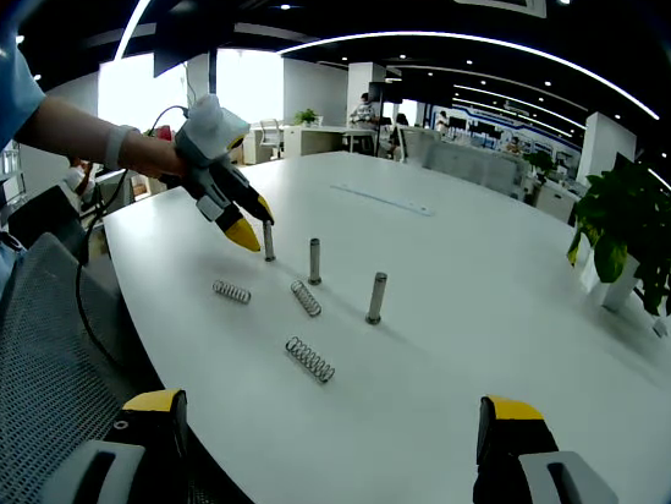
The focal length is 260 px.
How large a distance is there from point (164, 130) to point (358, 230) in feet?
8.621

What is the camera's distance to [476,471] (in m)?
0.123

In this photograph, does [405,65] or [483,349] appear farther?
[405,65]

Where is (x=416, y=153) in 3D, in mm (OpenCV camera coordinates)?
(647, -798, 1914)

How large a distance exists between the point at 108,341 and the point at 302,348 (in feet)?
0.743

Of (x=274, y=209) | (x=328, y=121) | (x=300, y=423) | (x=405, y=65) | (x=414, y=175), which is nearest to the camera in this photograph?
(x=300, y=423)

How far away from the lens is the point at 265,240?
1.154ft

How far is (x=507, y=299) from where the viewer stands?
1.031 feet

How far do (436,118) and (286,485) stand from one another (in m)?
6.050

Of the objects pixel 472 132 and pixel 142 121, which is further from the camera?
pixel 472 132

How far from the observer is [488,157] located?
3.051 ft

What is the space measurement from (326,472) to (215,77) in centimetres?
132.2

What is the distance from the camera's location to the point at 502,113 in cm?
428.3

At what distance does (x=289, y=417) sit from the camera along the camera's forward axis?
17.0cm

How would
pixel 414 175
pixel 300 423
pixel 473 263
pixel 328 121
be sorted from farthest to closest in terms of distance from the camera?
pixel 328 121
pixel 414 175
pixel 473 263
pixel 300 423

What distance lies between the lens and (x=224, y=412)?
165mm

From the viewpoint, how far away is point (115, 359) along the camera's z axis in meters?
0.181

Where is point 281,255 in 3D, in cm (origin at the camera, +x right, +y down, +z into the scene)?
(-8.0, 0.4, 38.2)

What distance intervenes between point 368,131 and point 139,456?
4.118 meters

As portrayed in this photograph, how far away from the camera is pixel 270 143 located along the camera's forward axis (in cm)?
416.8

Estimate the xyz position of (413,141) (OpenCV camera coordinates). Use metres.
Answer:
(0.620, -0.885, 1.866)

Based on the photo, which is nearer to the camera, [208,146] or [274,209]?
[208,146]

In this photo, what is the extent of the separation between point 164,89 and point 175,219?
4.261 meters
